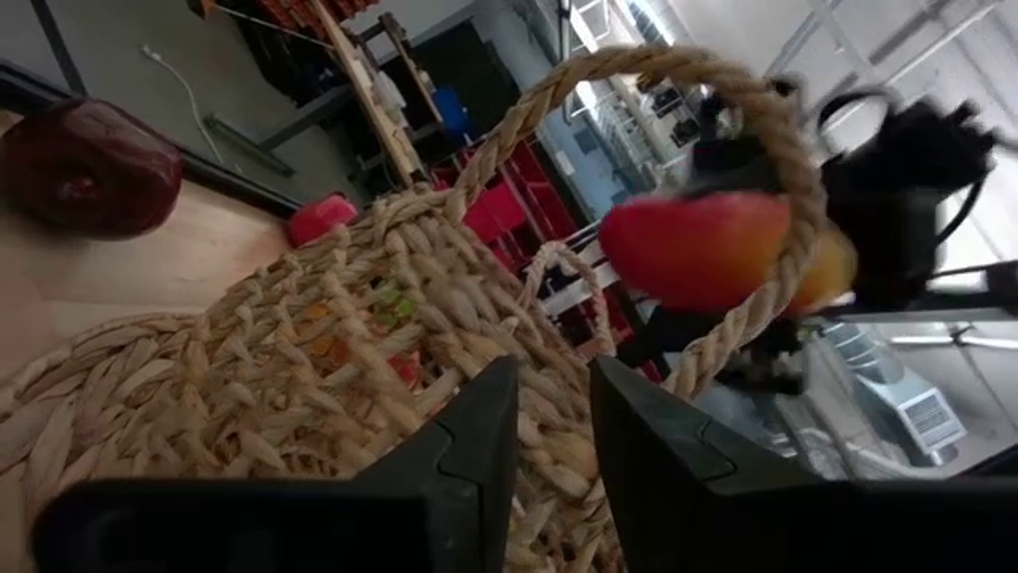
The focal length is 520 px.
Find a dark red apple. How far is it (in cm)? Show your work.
Pixel: (88, 167)
Edge pixels: (91, 99), (91, 237)
Span in pixels = 237 − 99 = 138 px
Actual span ≈ 7.5 cm
Distance = focal length × actual span ÷ span in pixels = 520 × 7.5 ÷ 138 = 28.3 cm
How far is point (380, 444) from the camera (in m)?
0.168
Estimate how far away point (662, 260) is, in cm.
25.2
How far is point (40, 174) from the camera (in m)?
0.256
